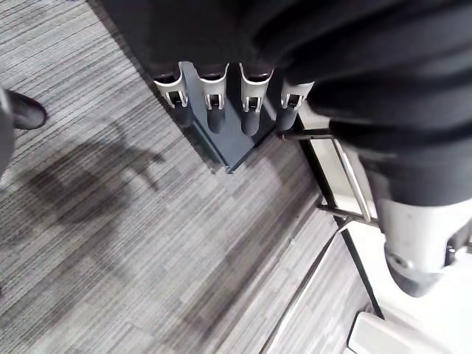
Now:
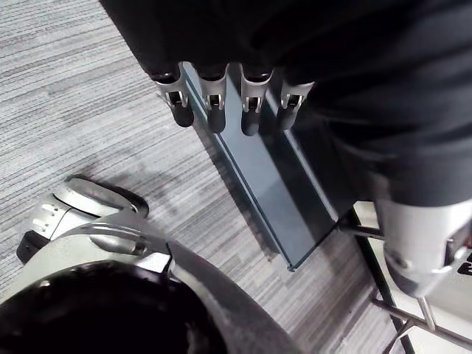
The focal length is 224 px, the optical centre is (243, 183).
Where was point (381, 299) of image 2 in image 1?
[326, 203]
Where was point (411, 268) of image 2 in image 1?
on the gripper
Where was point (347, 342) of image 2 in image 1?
[296, 242]
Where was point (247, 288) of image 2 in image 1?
[191, 201]
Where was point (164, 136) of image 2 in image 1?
[50, 18]
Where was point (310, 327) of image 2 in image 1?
[259, 232]
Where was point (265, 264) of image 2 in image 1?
[209, 176]
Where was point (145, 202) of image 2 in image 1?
[41, 105]
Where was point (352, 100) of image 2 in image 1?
on the gripper
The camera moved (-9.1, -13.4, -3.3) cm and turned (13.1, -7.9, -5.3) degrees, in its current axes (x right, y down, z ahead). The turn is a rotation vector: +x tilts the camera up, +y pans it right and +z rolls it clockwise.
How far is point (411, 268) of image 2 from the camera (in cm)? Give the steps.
Same point in image 1: it moves with the camera, so can't triangulate
Depth ≈ 11.3 cm
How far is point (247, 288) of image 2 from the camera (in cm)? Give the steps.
Same point in image 1: (191, 201)
Lens distortion: small
Without the rotation = (191, 201) rotated by (-13.1, 7.9, 5.3) degrees = (217, 250)
Shift in y = 250 − 288 = -38 px
Pixels from centre = 250 − 183 = 67 px
Depth = (focal length × move down − pixels from centre × move ahead) ÷ shift = (224 × (-13.4) − 67 × (-3.3)) ÷ (-38) = (-3001.6 − (-221.1)) ÷ (-38) = -2780.5 ÷ (-38) = 73.2 cm
